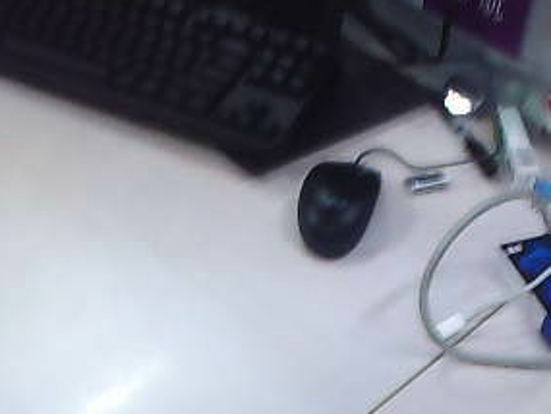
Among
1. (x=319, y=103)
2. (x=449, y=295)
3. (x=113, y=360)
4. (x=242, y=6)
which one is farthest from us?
(x=242, y=6)

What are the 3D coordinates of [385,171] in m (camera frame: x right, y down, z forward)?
(0.097, -0.032, 0.771)

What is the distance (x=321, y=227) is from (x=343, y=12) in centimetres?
25.0

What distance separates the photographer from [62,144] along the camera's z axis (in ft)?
2.572

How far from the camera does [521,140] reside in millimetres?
763

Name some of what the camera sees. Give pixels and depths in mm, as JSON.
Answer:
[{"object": "keyboard", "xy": [132, 45], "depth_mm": 820}]

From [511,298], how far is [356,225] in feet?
0.432

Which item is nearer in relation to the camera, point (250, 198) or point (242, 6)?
point (250, 198)

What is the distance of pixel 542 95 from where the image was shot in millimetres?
771

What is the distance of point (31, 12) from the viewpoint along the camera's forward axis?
861 millimetres

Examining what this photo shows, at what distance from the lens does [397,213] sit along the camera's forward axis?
28.73 inches

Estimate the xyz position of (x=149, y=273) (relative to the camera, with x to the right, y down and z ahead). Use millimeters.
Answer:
(-94, 51, 670)

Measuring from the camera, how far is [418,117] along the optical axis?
833 millimetres

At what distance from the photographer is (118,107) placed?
79.1 centimetres

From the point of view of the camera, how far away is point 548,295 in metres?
0.630

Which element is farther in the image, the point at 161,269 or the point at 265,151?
the point at 265,151

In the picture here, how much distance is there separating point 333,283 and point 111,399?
187 mm

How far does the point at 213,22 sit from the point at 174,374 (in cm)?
36.8
